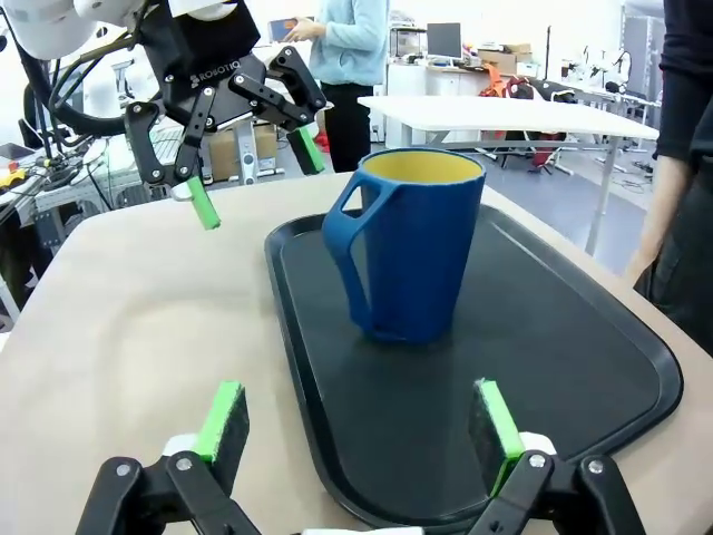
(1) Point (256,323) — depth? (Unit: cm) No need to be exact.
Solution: 30 cm.
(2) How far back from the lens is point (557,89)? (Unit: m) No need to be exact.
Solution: 2.97 m.
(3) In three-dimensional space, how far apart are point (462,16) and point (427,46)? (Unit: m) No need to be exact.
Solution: 0.81 m.
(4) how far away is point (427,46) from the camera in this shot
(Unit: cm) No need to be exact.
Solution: 339 cm.
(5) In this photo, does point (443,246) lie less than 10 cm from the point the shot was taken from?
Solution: No.
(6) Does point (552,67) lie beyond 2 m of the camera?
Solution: Yes.
